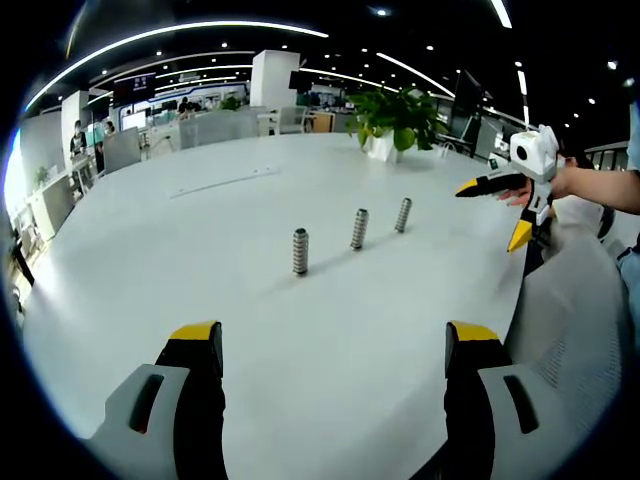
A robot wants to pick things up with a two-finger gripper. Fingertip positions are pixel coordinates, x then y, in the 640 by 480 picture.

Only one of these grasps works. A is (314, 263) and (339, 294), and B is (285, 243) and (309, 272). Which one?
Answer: B

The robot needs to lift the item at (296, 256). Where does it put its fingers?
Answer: [[291, 243], [311, 268]]

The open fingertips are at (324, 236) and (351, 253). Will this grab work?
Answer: No

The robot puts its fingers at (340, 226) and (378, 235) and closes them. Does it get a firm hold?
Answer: Yes

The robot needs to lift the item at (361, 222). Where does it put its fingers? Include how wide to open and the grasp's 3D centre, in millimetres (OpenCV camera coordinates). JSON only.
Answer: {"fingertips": [[337, 233], [379, 229]], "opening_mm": 60, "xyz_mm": [40, -3, 271]}

